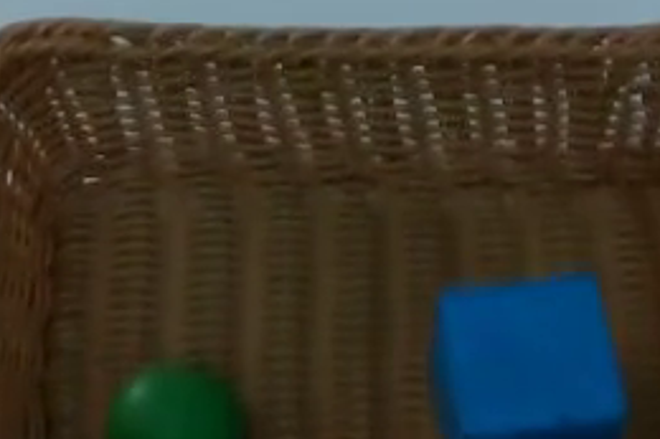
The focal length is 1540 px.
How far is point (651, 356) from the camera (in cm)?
52.9
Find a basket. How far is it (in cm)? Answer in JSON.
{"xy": [247, 204], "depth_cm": 55.9}
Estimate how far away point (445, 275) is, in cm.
54.5
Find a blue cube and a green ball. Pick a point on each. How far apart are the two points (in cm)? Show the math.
Blue cube: pixel (521, 356), depth ≈ 46.7 cm
Green ball: pixel (178, 422), depth ≈ 47.4 cm
Offset in the image plane ≈ 10.6 cm
Depth offset = 47.4 − 46.7 = 0.7 cm
Straight-line distance = √(offset in the image plane² + depth offset²) = √(10.6² + 0.7²) = 10.6 cm
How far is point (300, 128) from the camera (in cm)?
55.1
